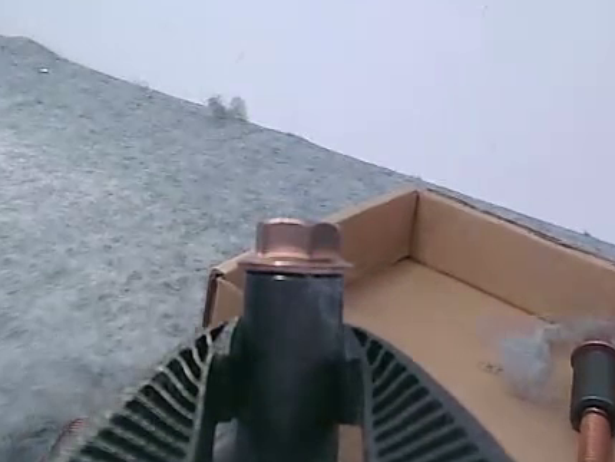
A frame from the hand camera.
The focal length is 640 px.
Q: Quick one: depth of the dark cylindrical sleeve near (288,337)? Give it in centimetres. Reply in plain English. Don't guess: give 'skip' if it isn't shown.
A: Along the camera's viewing axis, the dark cylindrical sleeve near (288,337) is 11.5 cm out.
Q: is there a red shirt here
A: No
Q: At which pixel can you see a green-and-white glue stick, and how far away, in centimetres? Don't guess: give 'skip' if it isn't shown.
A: skip
Q: Tell me the distance between the camera and point (124,368). Give it in centimetres. Reply in plain English.
A: Point (124,368) lies at roughly 25.8 cm from the camera.
Q: camera to point (82,25) distance pls
Give it in centimetres. Reply in plain English.
A: The distance between the lens and point (82,25) is 65.9 cm.
